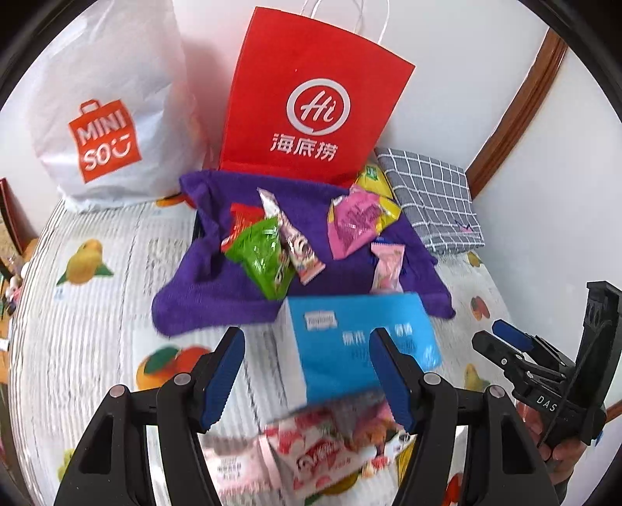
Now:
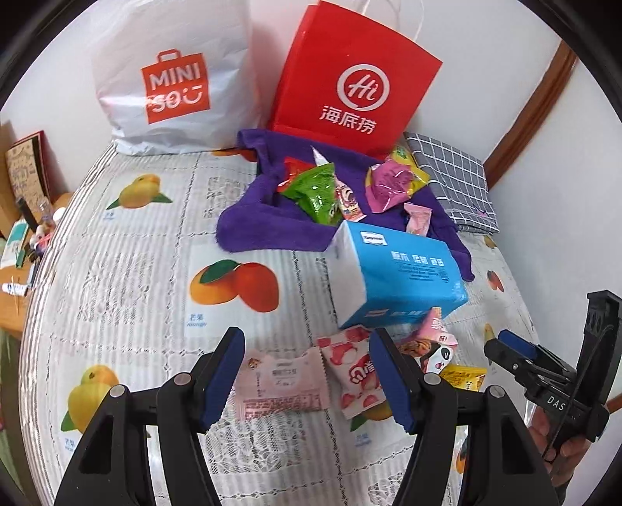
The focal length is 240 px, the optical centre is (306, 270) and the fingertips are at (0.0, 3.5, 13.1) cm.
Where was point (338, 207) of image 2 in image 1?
[289, 264]
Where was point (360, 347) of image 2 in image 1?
[308, 437]
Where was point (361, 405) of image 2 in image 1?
[313, 486]
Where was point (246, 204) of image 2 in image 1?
[178, 283]
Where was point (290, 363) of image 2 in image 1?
[235, 458]
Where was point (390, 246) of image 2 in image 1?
[342, 325]
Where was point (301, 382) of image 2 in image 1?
[247, 474]
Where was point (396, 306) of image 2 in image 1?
[348, 395]
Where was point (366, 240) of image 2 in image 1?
[310, 325]
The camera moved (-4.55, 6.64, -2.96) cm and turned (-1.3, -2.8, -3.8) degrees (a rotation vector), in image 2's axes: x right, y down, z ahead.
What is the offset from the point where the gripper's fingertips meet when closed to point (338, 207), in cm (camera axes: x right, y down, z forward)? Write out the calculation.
Same point in image 1: (289, 264)
Lens distortion: small
With the camera's turn undone = (289, 264) rotated by (1.3, 2.8, 3.8) degrees = (301, 258)
Shift in y = 258 − 207 = 51 px
Pixels from centre = 258 − 270 = -12 px
Depth = (focal length × move down − pixels from centre × move ahead) / shift = (240 × 6.64 − (-12) × (-2.96)) / 51 = (1593.6 − 35.52) / 51 = 1558.08 / 51 = 30.6 cm
Right of the camera ≈ 4.1 cm
Down from the camera ≈ -8.3 cm
From the fingertips = (right, down, depth) − fingertips = (4.1, -8.3, 30.6) − (0.0, 3.5, 13.1) = (4.1, -11.8, 17.5) cm
Between the fingers? no
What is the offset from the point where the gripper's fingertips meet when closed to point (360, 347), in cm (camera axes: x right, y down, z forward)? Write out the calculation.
Same point in image 1: (308, 437)
Lens distortion: too large to triangulate
Estimated depth ≈ 19.7 cm
Right of the camera ≈ 4.7 cm
Down from the camera ≈ 6.7 cm
From the fingertips = (right, down, depth) − fingertips = (4.7, 6.7, 19.7) − (0.0, 3.5, 13.1) = (4.7, 3.2, 6.6) cm
Between the fingers? no
